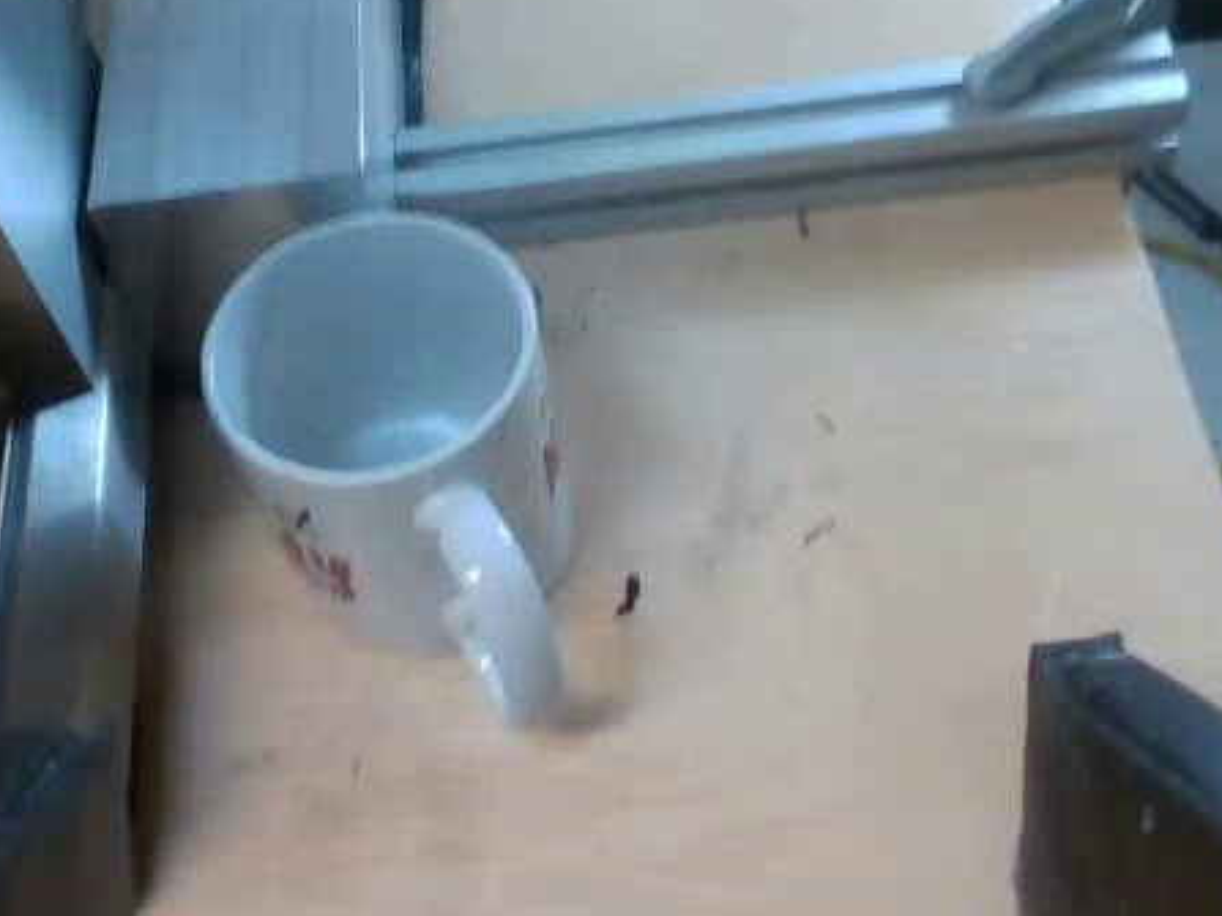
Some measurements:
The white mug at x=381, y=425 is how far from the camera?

approximately 46.0 centimetres

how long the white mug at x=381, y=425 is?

approximately 11.6 centimetres

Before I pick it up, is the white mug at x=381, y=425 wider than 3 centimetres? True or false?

true

